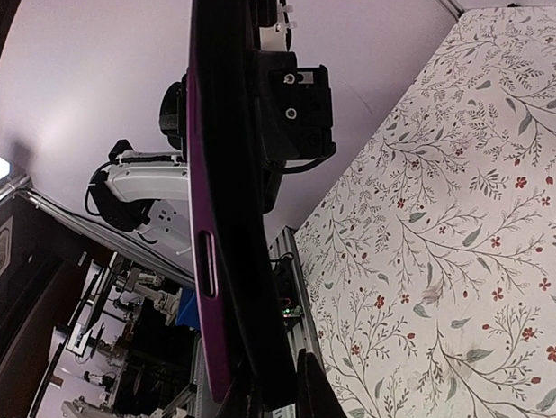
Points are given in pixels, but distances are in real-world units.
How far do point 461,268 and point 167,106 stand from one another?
362 mm

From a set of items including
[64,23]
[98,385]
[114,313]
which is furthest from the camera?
[114,313]

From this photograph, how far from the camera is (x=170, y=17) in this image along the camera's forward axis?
0.544 m

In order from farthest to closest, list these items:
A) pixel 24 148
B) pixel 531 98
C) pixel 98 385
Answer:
pixel 98 385 → pixel 24 148 → pixel 531 98

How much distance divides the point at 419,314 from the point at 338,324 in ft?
0.500

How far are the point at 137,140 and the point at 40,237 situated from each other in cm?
51.9

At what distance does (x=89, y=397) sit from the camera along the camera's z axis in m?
2.677

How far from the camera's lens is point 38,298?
2.941m

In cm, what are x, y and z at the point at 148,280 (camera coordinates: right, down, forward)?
(-61.8, 34.3, 135.5)

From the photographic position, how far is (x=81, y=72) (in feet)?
1.861

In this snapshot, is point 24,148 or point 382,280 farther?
point 24,148

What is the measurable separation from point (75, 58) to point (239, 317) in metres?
0.764

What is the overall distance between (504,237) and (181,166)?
0.382 metres

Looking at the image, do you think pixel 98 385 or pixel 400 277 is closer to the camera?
pixel 400 277

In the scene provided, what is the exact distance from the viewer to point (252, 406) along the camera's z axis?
64 millimetres

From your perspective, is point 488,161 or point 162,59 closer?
point 488,161

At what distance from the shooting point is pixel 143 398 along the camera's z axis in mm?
2611

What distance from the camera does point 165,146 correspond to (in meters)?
0.680

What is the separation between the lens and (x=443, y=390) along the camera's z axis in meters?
0.251

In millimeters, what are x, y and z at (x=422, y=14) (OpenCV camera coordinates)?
(350, -468, 583)

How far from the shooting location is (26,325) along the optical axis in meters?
2.593

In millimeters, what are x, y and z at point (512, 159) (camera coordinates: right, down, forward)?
(295, -62, 305)

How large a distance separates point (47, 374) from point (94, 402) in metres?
0.659
